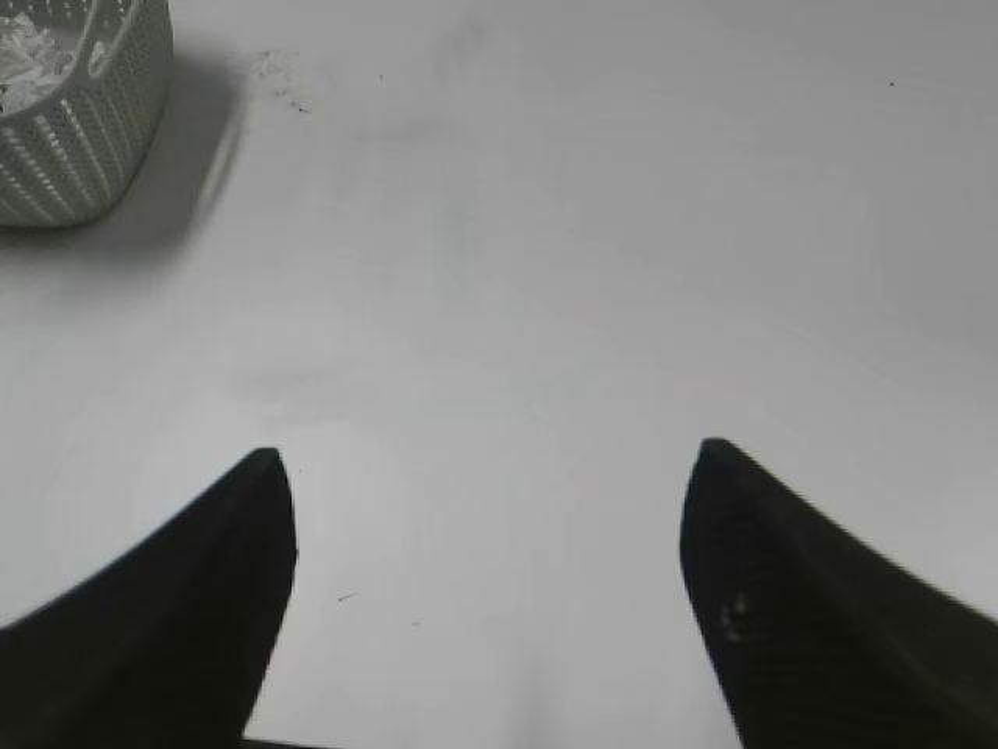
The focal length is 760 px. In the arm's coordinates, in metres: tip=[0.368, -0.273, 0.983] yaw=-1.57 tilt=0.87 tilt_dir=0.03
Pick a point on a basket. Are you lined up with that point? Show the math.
Basket: at (80, 108)
Going straight down, the gripper lands at: (506, 629)
Offset right in the image ≈ -0.166 m
Offset up in the image ≈ 0.193 m
Image right, in the arm's axes = (cos(yaw), sin(yaw)) = (cos(-1.57), sin(-1.57)) = (0.001, -1.000)
Image up, in the arm's axes = (-sin(yaw), cos(yaw)) = (1.000, 0.001)
Move = offset right × image right + offset up × image up = -0.166 × (0.001, -1.000) + 0.193 × (1.000, 0.001) = (0.193, 0.166) m
New position = tip + move = (0.368, -0.273) + (0.193, 0.166) = (0.561, -0.107) m
Distance to move = √(0.193² + 0.166²) = 0.255 m
Lined up (within 0.02 m)? 0.255 ≥ 0.02, so no
